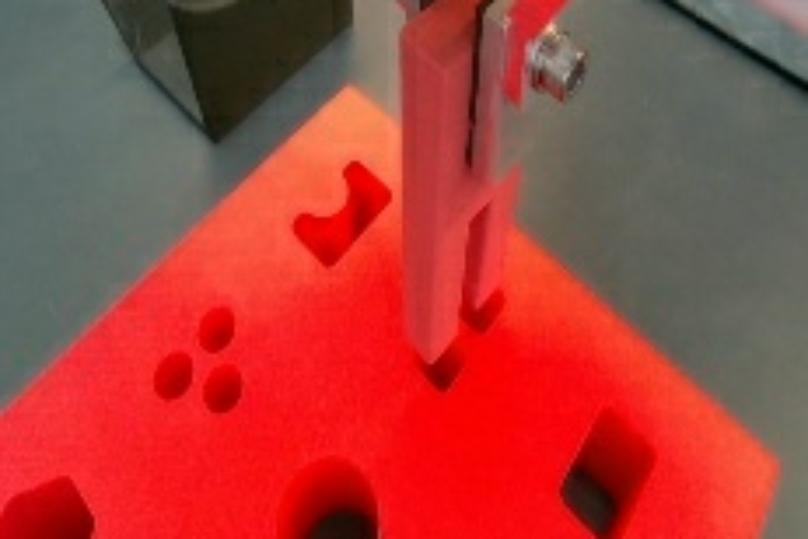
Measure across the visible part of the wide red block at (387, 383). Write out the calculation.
True size: about 25.1 cm
Opposite edges: (36, 383), (690, 383)
Size in the image = 690 - 36 = 654 px
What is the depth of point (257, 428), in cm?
20.0
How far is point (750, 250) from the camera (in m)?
0.310
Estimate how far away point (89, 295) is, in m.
0.278
